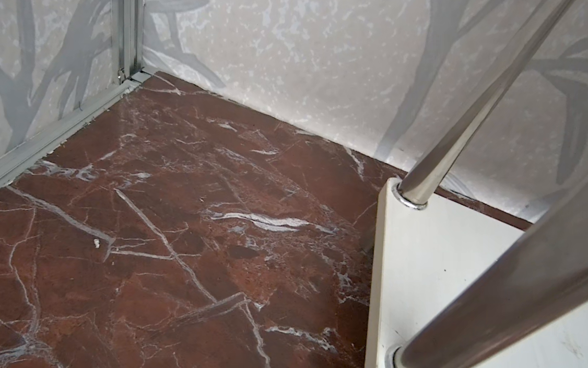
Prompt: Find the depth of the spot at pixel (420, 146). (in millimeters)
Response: I'd estimate 524 mm.

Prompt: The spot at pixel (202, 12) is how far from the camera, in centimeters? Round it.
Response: 48 cm from the camera.

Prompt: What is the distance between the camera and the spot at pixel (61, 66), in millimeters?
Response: Approximately 406 mm.

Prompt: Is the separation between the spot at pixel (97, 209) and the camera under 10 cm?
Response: no

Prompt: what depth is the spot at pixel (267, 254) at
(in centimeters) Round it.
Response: 31 cm from the camera.

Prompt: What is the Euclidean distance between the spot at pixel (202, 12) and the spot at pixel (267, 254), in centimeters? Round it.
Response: It comes to 34 cm.

